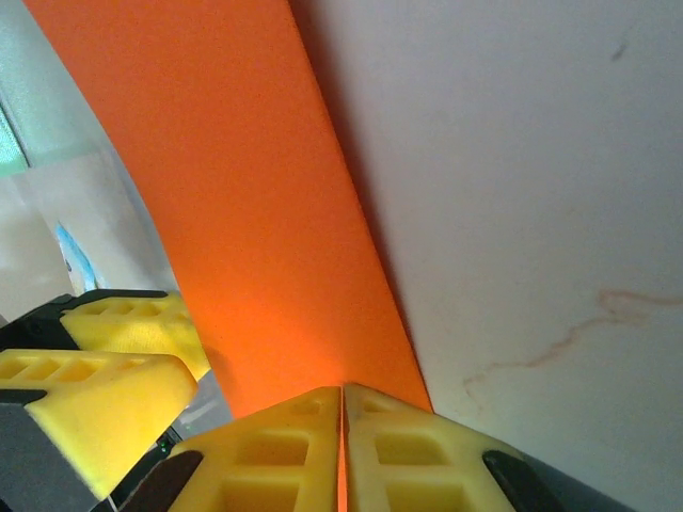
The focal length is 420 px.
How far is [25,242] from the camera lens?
59.7cm

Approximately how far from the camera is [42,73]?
20.1 cm

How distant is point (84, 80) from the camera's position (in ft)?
0.427

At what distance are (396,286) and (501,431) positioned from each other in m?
0.027

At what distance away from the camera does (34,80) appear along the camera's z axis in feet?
0.727

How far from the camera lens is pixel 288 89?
6.5 centimetres

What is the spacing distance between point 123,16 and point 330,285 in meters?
0.078

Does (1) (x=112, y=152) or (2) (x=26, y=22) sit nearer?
(1) (x=112, y=152)

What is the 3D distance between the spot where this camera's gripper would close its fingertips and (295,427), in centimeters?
2.4

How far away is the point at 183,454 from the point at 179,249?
88 millimetres

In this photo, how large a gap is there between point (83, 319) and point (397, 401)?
0.134m

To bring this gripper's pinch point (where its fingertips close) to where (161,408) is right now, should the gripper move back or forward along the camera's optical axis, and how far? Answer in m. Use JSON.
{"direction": "forward", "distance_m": 0.032}

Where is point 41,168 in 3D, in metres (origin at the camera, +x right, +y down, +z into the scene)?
(-0.261, -0.077, 0.363)

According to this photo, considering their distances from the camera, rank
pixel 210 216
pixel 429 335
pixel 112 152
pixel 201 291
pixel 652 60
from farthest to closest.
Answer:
pixel 112 152 → pixel 201 291 → pixel 210 216 → pixel 429 335 → pixel 652 60

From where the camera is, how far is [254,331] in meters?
0.119

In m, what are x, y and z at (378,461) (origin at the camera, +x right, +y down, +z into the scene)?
(0.006, 0.030, 0.062)

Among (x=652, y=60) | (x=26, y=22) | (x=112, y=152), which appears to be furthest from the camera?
(x=26, y=22)

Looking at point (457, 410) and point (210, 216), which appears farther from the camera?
point (210, 216)

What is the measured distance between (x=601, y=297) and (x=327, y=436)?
0.046m

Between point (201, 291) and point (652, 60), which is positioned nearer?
point (652, 60)

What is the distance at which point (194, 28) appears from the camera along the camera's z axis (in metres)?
0.076

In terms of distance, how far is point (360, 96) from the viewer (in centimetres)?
5.7

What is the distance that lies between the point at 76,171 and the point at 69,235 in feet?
0.685

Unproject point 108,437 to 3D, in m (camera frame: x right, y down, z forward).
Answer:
(-0.066, 0.052, 0.118)

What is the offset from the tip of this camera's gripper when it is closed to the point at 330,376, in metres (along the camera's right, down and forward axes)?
(-0.003, -0.006, 0.003)

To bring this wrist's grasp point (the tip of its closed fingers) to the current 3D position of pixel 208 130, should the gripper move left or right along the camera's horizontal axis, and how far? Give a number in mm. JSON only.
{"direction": "left", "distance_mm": 29}

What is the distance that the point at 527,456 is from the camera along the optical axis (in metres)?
0.062
